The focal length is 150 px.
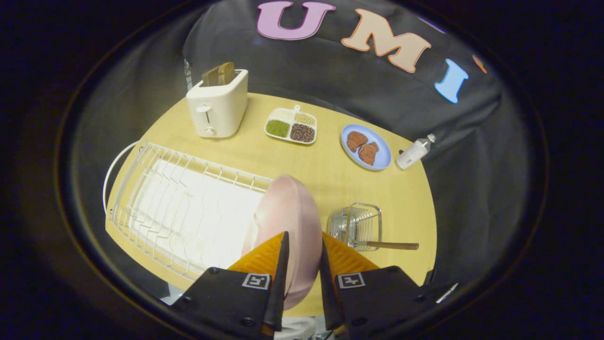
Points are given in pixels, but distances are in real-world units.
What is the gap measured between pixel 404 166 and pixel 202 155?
0.646m

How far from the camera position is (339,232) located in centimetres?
29.2

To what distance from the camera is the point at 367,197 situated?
0.397m

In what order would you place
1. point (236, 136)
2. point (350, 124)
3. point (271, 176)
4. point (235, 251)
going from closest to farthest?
1. point (235, 251)
2. point (271, 176)
3. point (236, 136)
4. point (350, 124)

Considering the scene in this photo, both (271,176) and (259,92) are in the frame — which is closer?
(271,176)

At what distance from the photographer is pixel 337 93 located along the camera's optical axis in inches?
23.88

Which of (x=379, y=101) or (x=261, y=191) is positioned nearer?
(x=261, y=191)

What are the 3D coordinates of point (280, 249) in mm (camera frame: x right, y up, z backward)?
(-20, -64, -104)

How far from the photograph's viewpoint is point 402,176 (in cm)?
48.8

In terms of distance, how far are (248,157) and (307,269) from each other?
0.342 m

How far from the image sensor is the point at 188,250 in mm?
199

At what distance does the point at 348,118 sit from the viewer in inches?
23.41

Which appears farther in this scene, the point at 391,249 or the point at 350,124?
the point at 350,124

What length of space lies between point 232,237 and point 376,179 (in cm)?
42.5

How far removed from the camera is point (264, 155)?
0.385 metres

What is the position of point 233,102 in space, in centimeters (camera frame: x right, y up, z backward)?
(-18.2, 21.2, -31.7)

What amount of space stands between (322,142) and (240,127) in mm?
261

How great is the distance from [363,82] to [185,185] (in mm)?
765

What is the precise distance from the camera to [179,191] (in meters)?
0.259

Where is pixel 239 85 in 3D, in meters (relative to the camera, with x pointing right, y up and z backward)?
(-0.180, 0.283, -0.321)

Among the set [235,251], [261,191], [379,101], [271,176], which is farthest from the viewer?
[379,101]

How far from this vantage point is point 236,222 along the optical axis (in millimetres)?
265

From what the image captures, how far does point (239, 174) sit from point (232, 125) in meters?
0.171
